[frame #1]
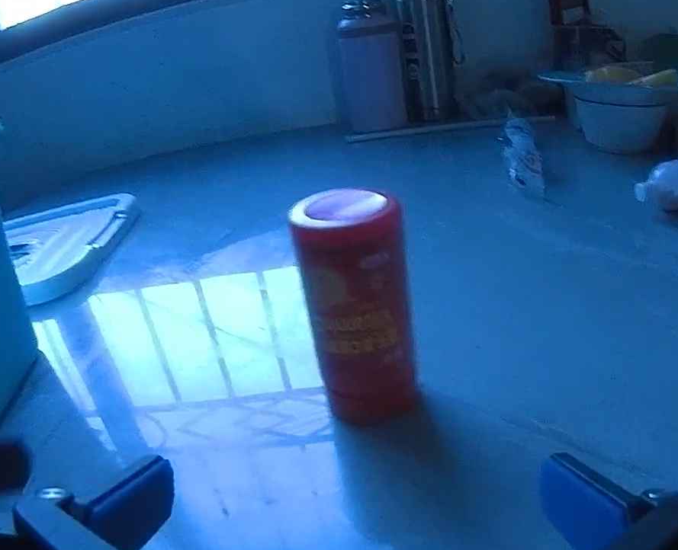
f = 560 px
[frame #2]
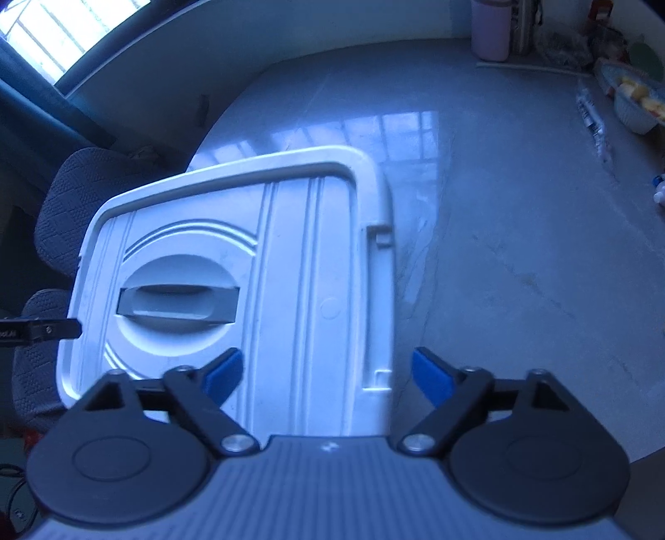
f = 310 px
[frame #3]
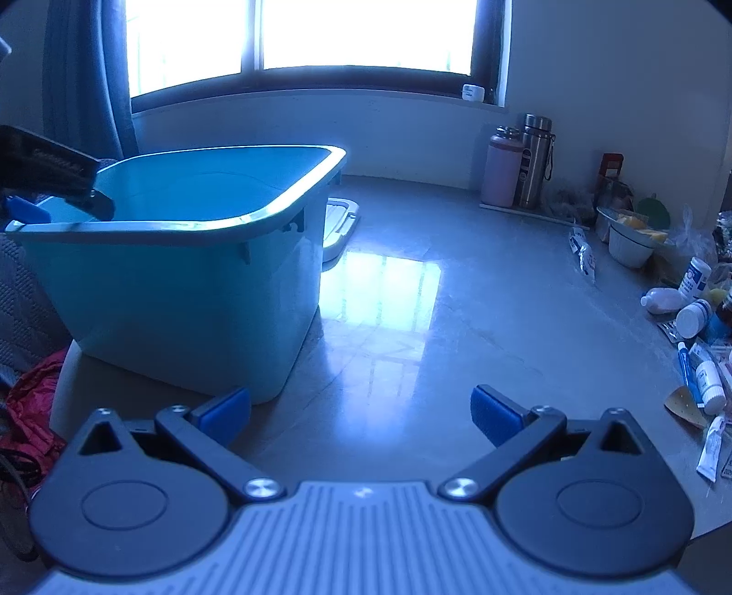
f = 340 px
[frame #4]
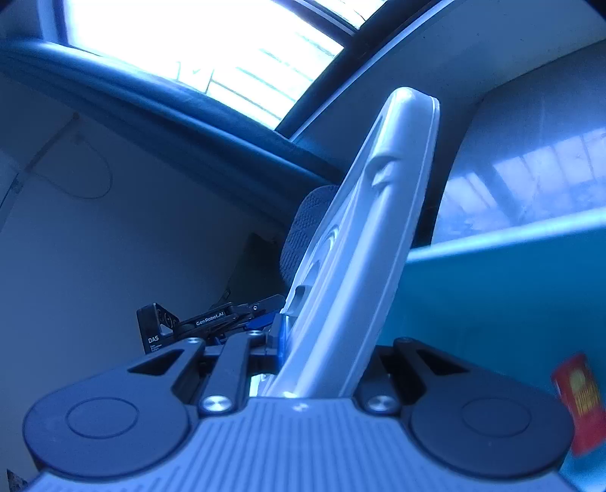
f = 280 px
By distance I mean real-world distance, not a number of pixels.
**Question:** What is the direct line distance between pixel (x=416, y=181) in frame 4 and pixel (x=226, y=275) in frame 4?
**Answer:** That's roughly 55.9 inches.

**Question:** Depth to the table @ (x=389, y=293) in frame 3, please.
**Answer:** It's roughly 17.0 inches from the lens.

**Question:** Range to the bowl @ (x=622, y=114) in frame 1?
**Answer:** It's 22.3 inches away.

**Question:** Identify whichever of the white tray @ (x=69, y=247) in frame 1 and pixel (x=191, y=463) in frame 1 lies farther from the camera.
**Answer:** The white tray @ (x=69, y=247) in frame 1 lies farther out.

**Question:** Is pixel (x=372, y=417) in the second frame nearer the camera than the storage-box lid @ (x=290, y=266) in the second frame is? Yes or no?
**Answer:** yes

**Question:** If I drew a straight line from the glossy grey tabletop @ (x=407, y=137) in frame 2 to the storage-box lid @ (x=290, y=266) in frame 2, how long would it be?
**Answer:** 13.8 inches

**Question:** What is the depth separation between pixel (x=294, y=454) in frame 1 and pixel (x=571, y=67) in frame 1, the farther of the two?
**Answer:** That's about 19.8 inches.

